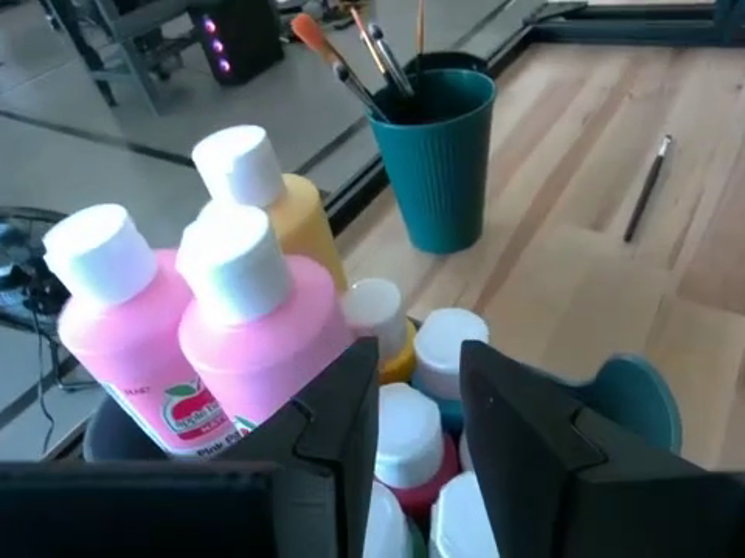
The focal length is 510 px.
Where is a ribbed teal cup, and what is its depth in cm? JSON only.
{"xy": [432, 141], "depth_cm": 29.3}
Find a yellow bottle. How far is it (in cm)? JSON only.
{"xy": [374, 310], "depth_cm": 19.3}
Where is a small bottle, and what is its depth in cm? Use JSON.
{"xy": [121, 312], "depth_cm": 15.6}
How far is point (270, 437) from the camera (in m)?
0.064
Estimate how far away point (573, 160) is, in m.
0.421
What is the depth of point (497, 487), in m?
0.083
